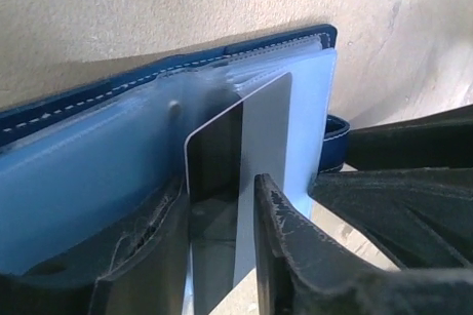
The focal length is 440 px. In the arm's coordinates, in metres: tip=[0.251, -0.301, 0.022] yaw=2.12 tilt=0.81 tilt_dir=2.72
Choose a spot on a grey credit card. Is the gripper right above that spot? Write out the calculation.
Grey credit card: at (236, 147)
Spot straight below the gripper: (221, 184)
Error right in the image ≈ 0.002 m
Error up in the image ≈ 0.015 m
Image right, in the arm's axes = (cos(yaw), sin(yaw)) = (cos(2.12), sin(2.12)) = (-0.522, 0.853)
Image up, in the arm's axes = (-sin(yaw), cos(yaw)) = (-0.853, -0.522)
Move = error right * image right + error up * image up = 0.002 * (-0.522, 0.853) + 0.015 * (-0.853, -0.522) = (-0.014, -0.006) m
Target = tip + move = (0.251, -0.301) + (-0.014, -0.006) = (0.237, -0.307) m
Distance to move = sqrt((-0.014)^2 + (-0.006)^2) = 0.015 m
Lined up (within 0.02 m)? 0.015 < 0.02, so yes
